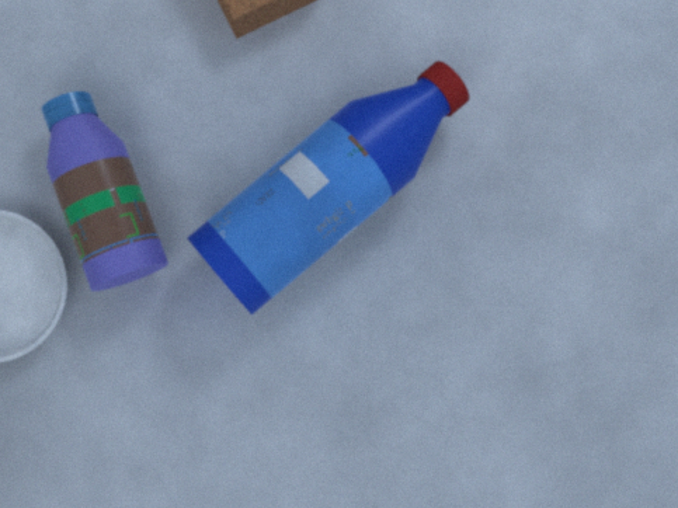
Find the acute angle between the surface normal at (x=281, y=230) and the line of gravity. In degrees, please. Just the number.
11
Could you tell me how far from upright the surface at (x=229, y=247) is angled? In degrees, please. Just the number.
78
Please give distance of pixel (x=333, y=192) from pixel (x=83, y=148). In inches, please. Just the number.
6
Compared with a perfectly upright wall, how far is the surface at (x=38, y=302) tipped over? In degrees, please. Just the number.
90
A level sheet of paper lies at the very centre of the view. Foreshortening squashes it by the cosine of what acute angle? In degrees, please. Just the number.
7
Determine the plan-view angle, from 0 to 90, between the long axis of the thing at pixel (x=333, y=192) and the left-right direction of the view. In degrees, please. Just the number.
40
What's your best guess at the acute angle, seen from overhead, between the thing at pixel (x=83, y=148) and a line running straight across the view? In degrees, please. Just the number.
69
